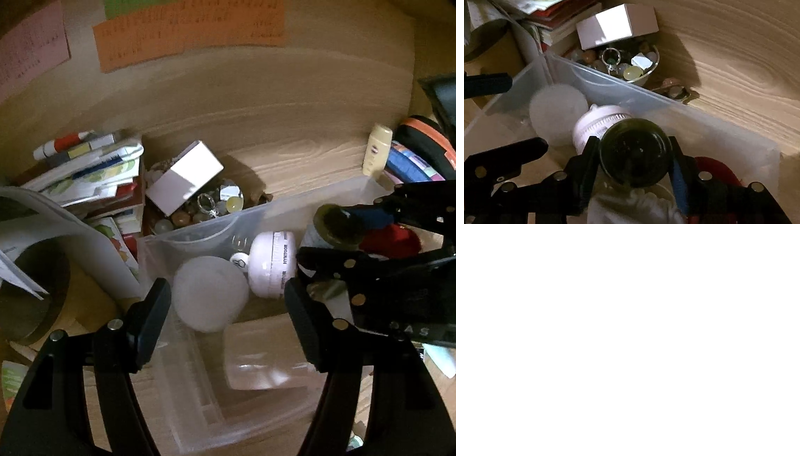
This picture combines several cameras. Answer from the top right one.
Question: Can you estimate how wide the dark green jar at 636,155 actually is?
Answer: roughly 4.0 cm

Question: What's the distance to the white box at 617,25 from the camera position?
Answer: roughly 16.7 cm

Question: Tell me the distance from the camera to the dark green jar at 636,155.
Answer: roughly 9.3 cm

